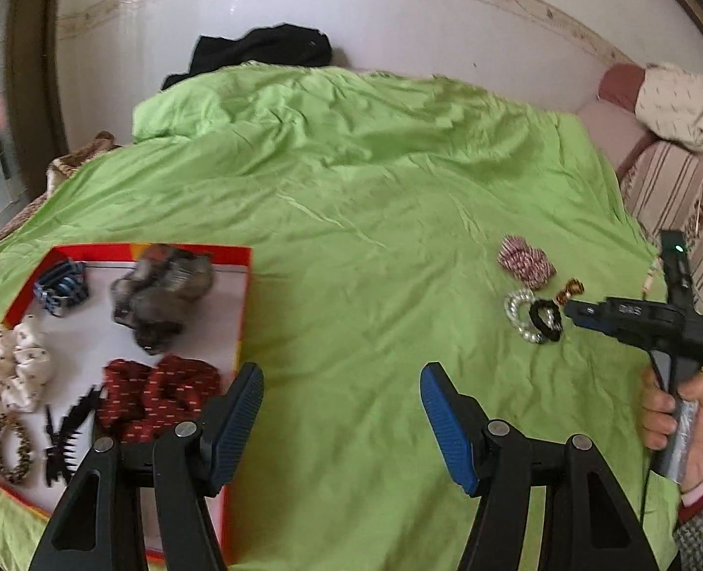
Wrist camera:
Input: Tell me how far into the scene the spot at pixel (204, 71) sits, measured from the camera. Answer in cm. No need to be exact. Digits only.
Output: 50
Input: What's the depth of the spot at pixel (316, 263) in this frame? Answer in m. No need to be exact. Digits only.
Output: 0.31
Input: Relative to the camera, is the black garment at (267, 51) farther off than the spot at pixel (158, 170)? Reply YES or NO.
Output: YES
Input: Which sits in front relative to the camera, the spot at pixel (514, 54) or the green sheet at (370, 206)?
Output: green sheet at (370, 206)
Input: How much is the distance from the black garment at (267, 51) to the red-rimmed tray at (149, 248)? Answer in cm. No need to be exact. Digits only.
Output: 57
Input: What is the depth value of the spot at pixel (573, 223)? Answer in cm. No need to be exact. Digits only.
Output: 45
